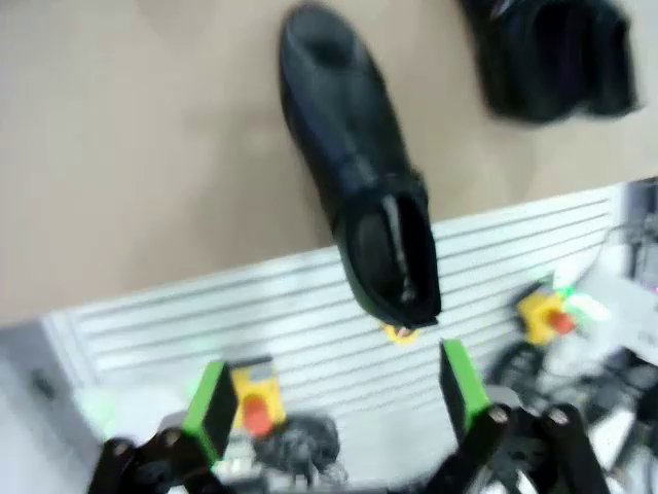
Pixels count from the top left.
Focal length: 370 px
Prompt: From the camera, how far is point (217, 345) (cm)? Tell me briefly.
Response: In this image, the depth of point (217, 345) is roughly 48.8 cm.

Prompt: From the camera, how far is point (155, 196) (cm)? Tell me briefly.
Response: In this image, the depth of point (155, 196) is roughly 28.2 cm.

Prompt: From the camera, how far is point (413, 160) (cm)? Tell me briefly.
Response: In this image, the depth of point (413, 160) is roughly 33.4 cm.

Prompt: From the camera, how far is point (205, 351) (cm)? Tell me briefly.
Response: In this image, the depth of point (205, 351) is roughly 48.5 cm.

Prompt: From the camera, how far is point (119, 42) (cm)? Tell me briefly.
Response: In this image, the depth of point (119, 42) is roughly 23.4 cm.

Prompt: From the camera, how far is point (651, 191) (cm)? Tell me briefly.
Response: In this image, the depth of point (651, 191) is roughly 180.7 cm.

